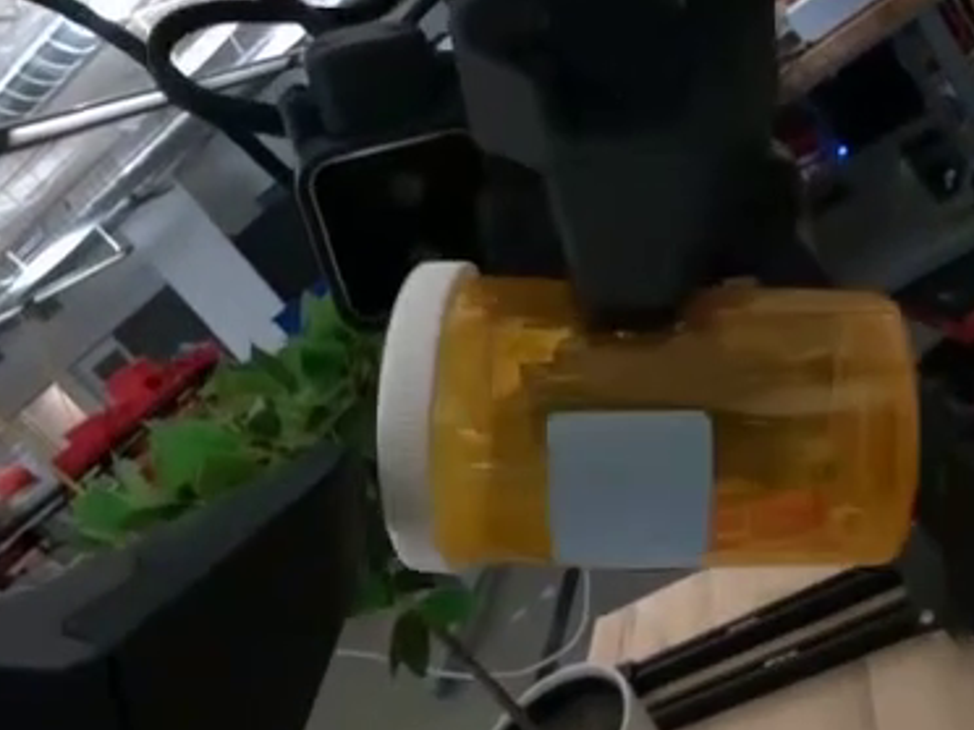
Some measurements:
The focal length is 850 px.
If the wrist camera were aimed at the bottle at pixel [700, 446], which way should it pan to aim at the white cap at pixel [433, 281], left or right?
left

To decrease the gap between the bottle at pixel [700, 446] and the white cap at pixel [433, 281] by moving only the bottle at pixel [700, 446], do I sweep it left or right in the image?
left

